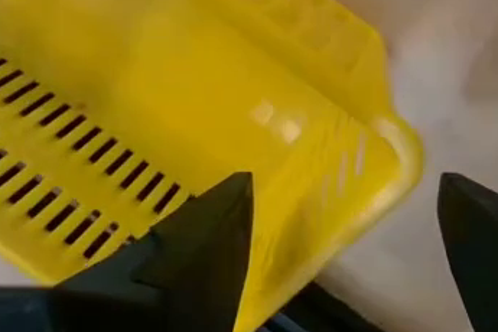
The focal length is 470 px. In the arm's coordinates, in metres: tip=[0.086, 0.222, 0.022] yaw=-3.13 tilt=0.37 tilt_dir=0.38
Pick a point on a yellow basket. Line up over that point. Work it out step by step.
Yellow basket: pixel (120, 98)
Where the gripper would land: (391, 115)
Gap right in the image ≈ -0.098 m
Gap up in the image ≈ -0.006 m, after correcting for the viewing angle (in raw pixels, the point is above the landing spot)
Image right, in the arm's axes = (cos(yaw), sin(yaw)) = (cos(-3.13), sin(-3.13)) = (-1.000, -0.012)
Image up, in the arm's axes = (-sin(yaw), cos(yaw)) = (0.012, -1.000)
Move = gap right × image right + gap up × image up = -0.098 × (-1.000, -0.012) + (-0.006) × (0.012, -1.000) = (0.098, 0.007) m
New position = tip + move = (0.086, 0.222) + (0.098, 0.007) = (0.184, 0.229) m
Length of the move = √(0.098² + 0.007²) = 0.098 m
Lined up already (within 0.02 m)? 0.098 ≥ 0.02, so no
